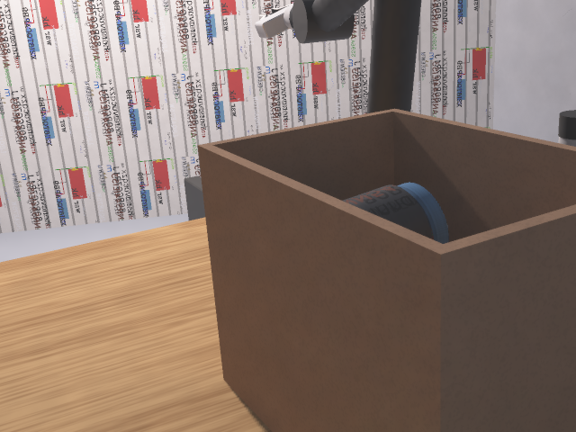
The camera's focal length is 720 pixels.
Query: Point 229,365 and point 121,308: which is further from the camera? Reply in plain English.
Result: Depth comparison of point 229,365 and point 121,308: the farther is point 121,308.
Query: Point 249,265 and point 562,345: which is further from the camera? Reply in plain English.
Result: Depth comparison of point 249,265 and point 562,345: the farther is point 249,265.
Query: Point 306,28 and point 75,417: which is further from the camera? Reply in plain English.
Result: Depth comparison of point 306,28 and point 75,417: the farther is point 306,28.
